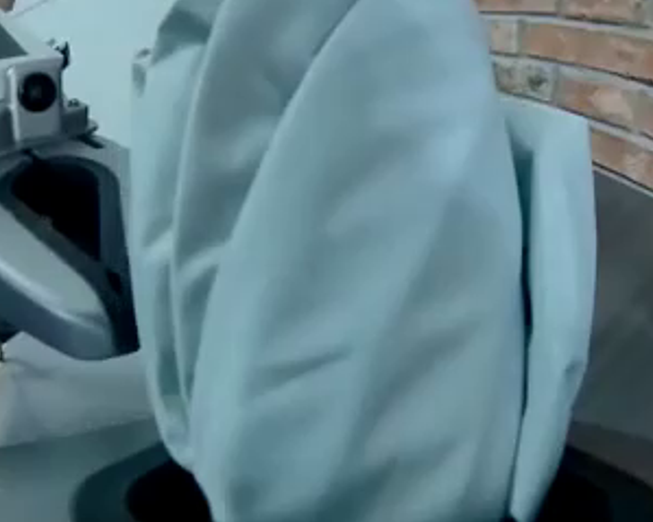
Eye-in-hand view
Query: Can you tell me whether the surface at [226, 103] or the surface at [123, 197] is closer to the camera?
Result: The surface at [226, 103].
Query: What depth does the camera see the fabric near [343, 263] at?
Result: Roughly 52 millimetres.
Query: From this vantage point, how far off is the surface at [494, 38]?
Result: Roughly 402 millimetres.
